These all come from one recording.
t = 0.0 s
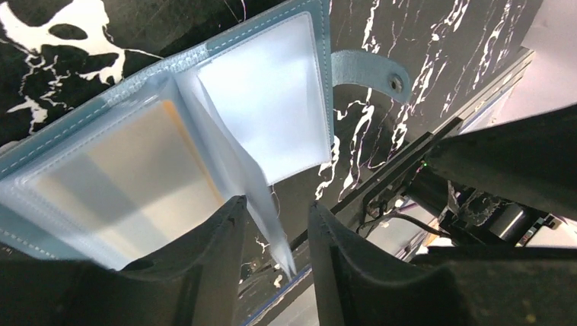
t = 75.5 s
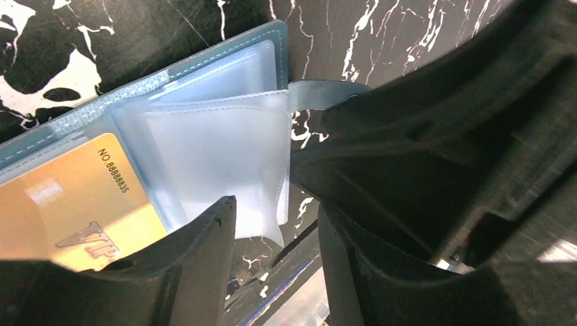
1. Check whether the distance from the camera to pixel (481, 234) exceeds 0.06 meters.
yes
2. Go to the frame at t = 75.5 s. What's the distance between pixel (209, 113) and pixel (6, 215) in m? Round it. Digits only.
0.08
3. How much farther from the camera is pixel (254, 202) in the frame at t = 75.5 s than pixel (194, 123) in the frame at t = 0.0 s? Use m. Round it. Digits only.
0.04
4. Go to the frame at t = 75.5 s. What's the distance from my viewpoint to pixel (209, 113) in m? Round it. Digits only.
0.14
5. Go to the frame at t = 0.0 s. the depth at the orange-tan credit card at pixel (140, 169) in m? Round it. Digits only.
0.13
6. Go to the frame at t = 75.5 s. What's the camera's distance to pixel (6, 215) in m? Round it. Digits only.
0.10
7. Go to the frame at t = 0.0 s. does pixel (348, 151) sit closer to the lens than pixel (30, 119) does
no
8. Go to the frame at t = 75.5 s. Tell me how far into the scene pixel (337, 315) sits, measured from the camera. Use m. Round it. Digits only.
0.10
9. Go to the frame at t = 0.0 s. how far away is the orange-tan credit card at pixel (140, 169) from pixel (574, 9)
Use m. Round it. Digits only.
0.59
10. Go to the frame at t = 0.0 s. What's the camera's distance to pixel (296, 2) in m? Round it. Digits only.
0.13
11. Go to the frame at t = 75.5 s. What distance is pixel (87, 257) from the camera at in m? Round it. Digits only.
0.14
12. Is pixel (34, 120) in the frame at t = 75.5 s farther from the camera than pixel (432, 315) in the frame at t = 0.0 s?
yes
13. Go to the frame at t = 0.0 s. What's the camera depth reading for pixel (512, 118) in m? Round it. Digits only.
0.61
